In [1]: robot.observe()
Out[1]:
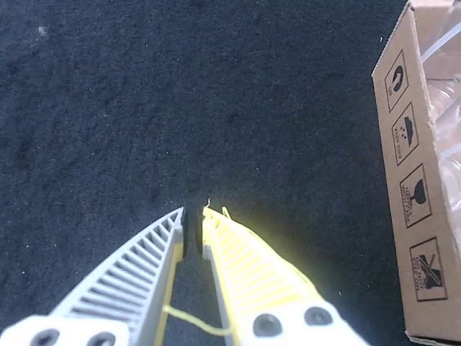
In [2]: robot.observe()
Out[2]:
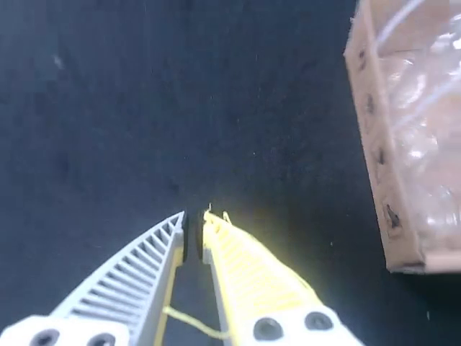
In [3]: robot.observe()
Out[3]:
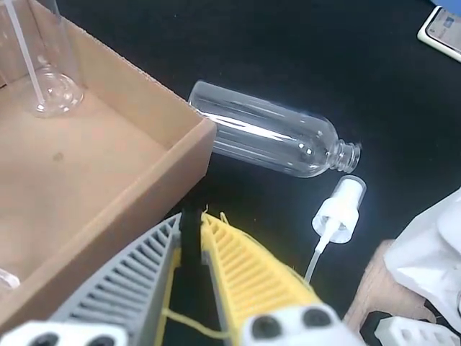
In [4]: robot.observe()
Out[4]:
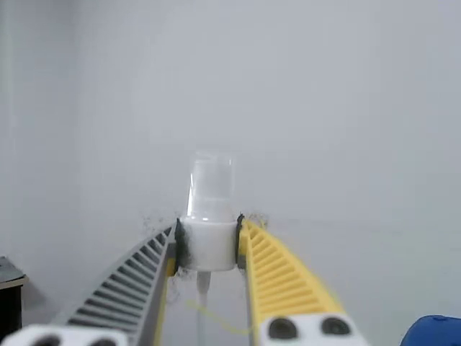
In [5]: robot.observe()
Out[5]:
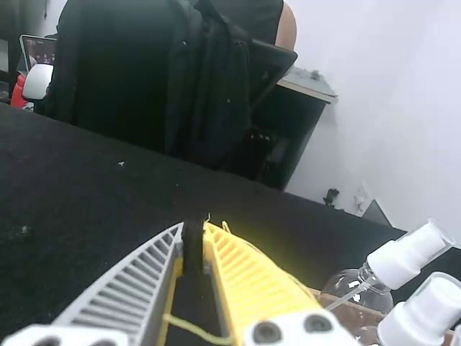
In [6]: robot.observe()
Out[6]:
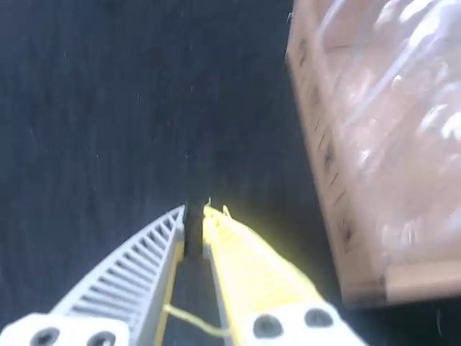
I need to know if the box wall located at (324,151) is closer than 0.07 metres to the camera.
No

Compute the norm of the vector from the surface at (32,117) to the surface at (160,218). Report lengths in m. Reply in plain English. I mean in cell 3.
That's roughly 0.12 metres.

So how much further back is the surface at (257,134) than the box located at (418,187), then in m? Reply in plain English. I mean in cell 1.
I'd say 0.05 metres.

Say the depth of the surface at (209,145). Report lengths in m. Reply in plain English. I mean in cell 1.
It's roughly 0.19 metres from the lens.

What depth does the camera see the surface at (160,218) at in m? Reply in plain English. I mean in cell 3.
Around 0.20 metres.

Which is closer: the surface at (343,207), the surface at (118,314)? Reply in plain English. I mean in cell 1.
The nearer one is the surface at (118,314).

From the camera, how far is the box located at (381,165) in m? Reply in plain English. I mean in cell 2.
Around 0.18 metres.

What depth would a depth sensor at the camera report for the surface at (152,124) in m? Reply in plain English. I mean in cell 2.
0.24 metres, roughly.

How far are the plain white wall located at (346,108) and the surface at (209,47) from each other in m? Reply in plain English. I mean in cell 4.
approx 0.34 metres

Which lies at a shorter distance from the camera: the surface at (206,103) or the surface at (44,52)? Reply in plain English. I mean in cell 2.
The closer one is the surface at (206,103).

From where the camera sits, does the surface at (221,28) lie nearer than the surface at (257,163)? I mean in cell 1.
No

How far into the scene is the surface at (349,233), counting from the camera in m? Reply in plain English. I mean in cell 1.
It's roughly 0.17 metres from the lens.

